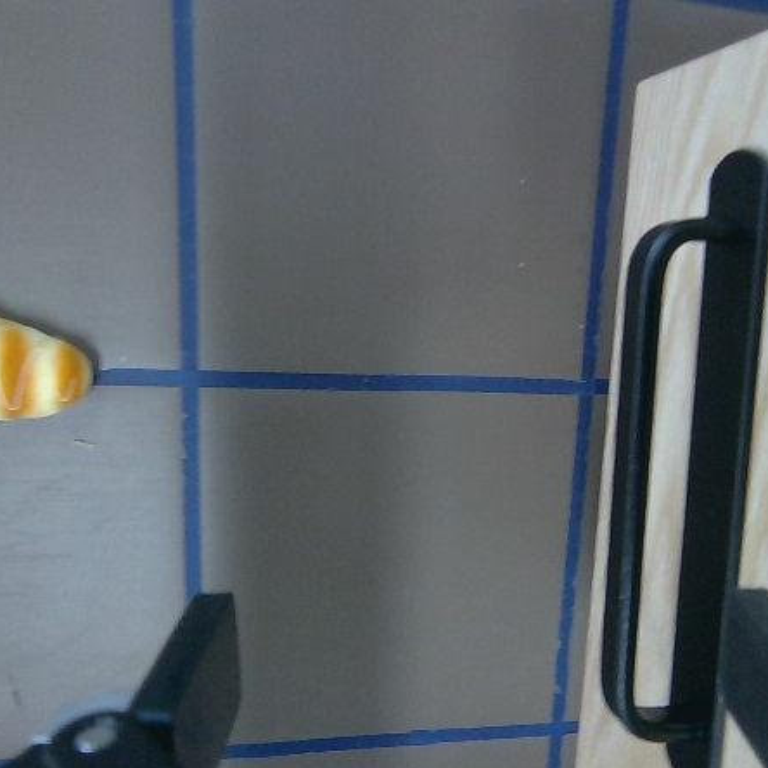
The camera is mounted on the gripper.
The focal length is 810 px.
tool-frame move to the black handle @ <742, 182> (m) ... 0.10 right, 0.09 up and 0.16 forward
